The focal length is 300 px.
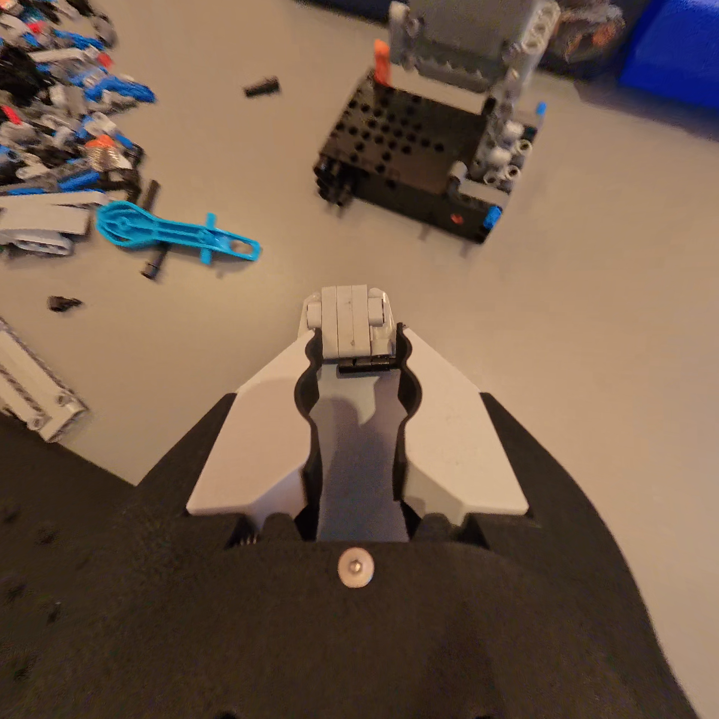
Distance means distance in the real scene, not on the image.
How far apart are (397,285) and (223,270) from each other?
4.13 inches

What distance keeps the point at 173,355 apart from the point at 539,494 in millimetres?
185

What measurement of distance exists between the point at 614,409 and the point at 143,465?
0.250 m

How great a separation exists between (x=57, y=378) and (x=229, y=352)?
98 mm

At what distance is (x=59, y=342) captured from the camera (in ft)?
0.583

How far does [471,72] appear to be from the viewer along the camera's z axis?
0.153 meters

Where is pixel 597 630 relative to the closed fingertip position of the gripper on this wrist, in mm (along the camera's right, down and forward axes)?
(36, 56, -107)

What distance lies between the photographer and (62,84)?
0.206 metres

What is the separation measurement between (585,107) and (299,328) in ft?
0.749

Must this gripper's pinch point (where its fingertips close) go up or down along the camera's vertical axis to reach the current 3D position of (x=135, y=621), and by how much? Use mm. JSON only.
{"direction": "down", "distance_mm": 53}

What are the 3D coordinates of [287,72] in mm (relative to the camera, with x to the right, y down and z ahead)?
(-50, -198, 208)

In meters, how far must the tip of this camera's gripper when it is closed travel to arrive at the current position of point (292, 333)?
0.044

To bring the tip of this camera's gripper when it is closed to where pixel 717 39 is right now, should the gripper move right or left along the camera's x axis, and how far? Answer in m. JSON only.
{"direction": "right", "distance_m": 0.176}

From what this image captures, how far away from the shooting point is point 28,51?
0.710ft

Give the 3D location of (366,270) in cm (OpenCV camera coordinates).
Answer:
(0.4, -5.2, 17.8)

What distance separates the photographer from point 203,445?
0.246ft

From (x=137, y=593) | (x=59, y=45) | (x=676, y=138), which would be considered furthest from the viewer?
(x=59, y=45)

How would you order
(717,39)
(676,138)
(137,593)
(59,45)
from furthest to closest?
(59,45)
(676,138)
(717,39)
(137,593)

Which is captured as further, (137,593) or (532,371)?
(532,371)

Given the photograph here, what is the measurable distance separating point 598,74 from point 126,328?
32.7cm

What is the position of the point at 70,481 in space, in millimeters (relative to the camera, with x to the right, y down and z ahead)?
(-144, 61, 150)

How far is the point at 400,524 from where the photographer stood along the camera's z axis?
0.495ft

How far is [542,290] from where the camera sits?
17.1cm

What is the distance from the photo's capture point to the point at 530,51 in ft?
0.338

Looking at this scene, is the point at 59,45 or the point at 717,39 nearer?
the point at 717,39

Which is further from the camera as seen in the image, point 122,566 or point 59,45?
point 59,45

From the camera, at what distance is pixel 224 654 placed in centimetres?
4.1
